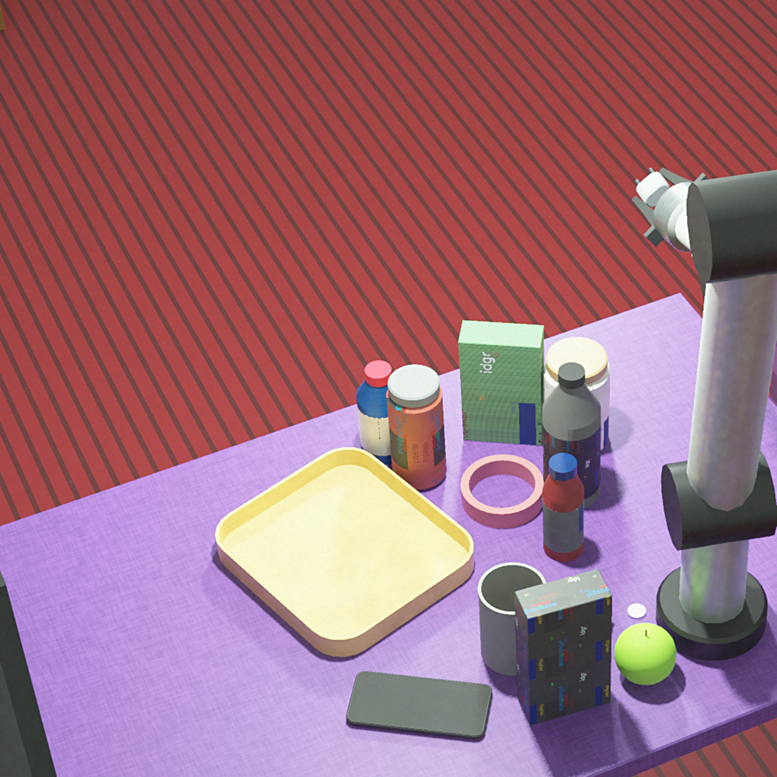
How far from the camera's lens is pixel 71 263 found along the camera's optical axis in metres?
4.14

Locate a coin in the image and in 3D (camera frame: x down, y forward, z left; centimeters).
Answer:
(636, 611), at (24.0, 237.5, -26.8)

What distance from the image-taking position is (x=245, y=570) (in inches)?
95.18

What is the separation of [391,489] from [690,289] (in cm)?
157.6

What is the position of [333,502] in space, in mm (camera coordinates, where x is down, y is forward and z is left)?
(130, 2519, 63)

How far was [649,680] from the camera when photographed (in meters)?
2.27

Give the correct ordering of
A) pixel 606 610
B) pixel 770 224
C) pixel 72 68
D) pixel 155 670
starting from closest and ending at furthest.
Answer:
1. pixel 770 224
2. pixel 606 610
3. pixel 155 670
4. pixel 72 68

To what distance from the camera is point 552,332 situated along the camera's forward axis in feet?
12.84

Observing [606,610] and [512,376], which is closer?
[606,610]

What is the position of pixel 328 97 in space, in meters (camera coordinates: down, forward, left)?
(-0.592, 4.477, 0.123)

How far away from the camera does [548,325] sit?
154.66 inches

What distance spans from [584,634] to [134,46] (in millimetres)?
2738

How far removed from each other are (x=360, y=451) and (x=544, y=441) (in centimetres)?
22.6

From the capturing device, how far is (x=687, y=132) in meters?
4.32

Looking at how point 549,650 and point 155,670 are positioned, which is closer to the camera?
point 549,650

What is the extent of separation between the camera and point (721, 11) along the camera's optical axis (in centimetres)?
462.0

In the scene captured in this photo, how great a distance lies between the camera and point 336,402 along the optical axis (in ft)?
12.52

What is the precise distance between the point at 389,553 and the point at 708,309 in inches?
23.61
